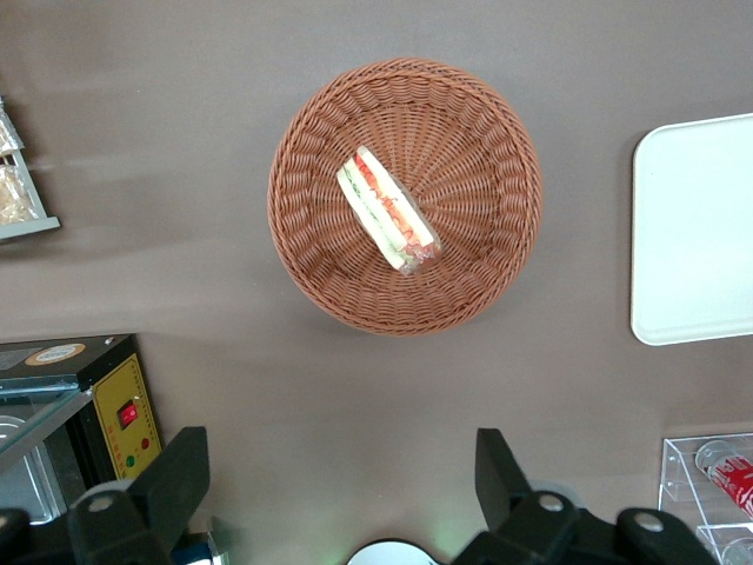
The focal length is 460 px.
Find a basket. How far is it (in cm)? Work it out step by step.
Location: (318, 265)
Endpoints: (404, 59), (404, 334)
Size in the image = 334 − 59 = 275 px
Actual size ≈ 29.1 cm
Depth = focal length × actual size ÷ size in the image = 460 × 29.1 ÷ 275 = 48.7 cm
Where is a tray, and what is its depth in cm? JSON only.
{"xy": [694, 230], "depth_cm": 54.0}
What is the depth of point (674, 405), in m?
0.609
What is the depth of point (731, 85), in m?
0.497
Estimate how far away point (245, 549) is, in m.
0.697
